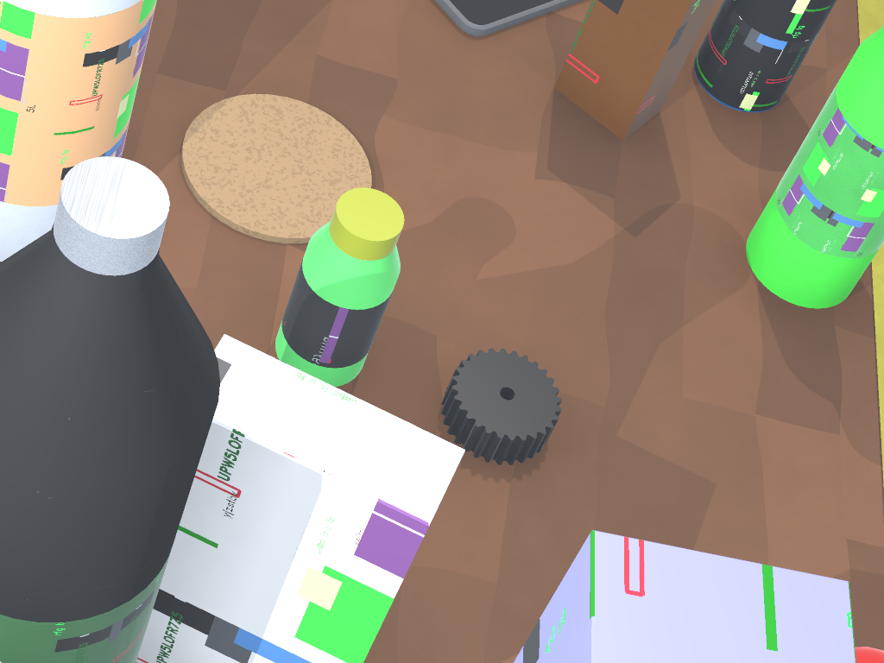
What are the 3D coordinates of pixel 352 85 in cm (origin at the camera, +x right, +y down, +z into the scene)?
(-4.6, -12.7, 108.4)

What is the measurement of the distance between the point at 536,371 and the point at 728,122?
0.807 feet

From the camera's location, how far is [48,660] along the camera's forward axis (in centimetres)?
68.9

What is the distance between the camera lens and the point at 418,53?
111.2 centimetres

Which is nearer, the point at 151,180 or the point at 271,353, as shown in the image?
the point at 151,180

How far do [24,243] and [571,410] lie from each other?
0.865 ft

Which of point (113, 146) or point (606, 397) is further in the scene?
point (606, 397)

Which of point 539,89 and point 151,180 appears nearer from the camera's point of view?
point 151,180

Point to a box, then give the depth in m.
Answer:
[293, 521], 0.738 m

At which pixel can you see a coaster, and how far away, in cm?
[271,166], 102.7 cm

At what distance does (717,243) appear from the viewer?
108.4 centimetres

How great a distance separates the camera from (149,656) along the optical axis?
2.732 feet

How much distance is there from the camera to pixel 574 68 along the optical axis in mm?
1107

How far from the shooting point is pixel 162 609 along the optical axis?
2.644 ft

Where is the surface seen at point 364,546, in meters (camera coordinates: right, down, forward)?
(-0.027, 0.075, 0.733)

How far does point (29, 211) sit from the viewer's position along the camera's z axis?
92.7 centimetres

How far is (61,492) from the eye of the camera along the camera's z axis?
0.613 metres

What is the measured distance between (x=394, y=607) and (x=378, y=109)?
0.296 meters

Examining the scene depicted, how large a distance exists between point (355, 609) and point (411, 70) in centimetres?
41.6
